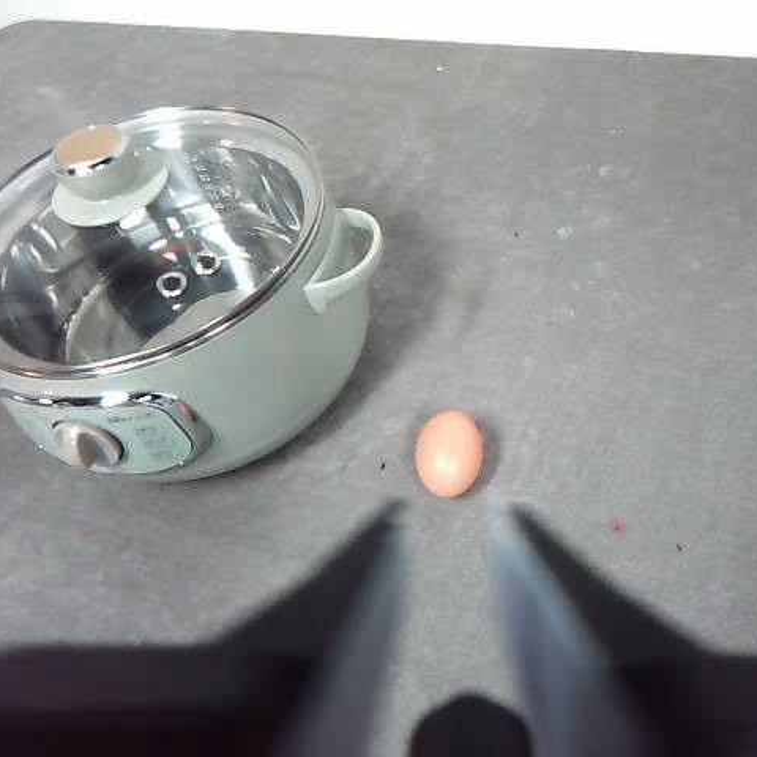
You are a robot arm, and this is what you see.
Prompt: In the wrist camera's frame, what's the left/right, up/down and forward/back translation from the egg seen at (451, 445) to the pot seen at (156, 292)? Report lengths in cm.
Response: left: 21.3 / up: 10.3 / forward: 7.7

Prompt: Taking the egg as the starting point, is the lid up or down in the frame?
Response: up

Prompt: Which is it in the photo: is the egg to the left or to the right of the lid?
Response: right

Prompt: do the fingertips overshoot the lid when the gripper goes 20 cm forward? (Y/N)
Response: N.

